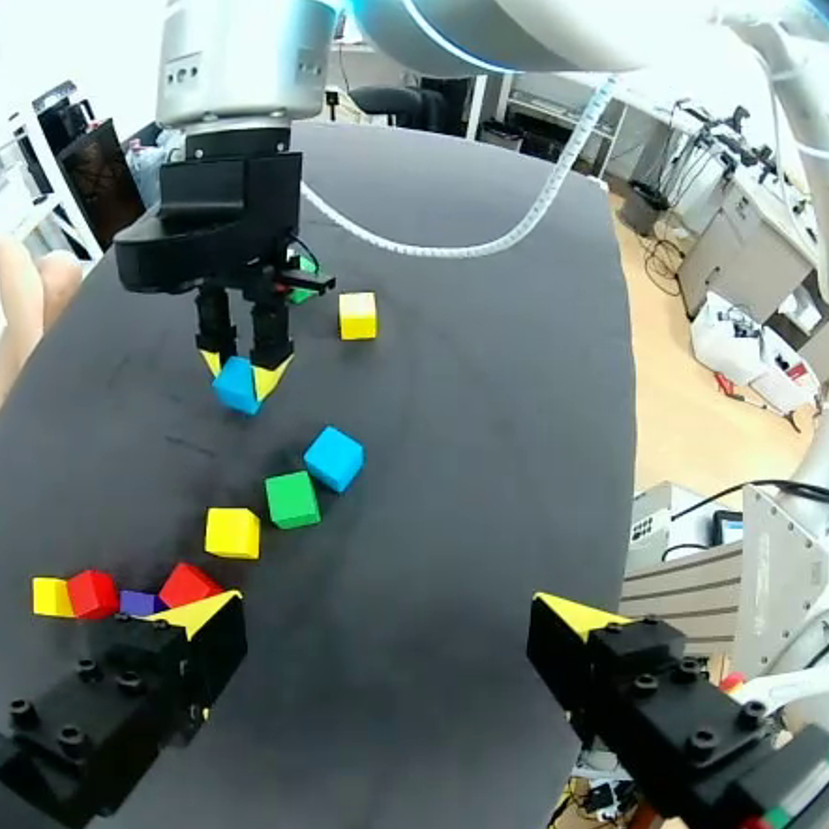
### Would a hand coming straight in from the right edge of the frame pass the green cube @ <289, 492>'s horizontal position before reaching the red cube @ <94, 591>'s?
yes

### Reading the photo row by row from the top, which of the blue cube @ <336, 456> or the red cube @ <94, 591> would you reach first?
the blue cube

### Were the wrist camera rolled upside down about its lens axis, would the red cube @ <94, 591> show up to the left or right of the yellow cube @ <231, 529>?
right

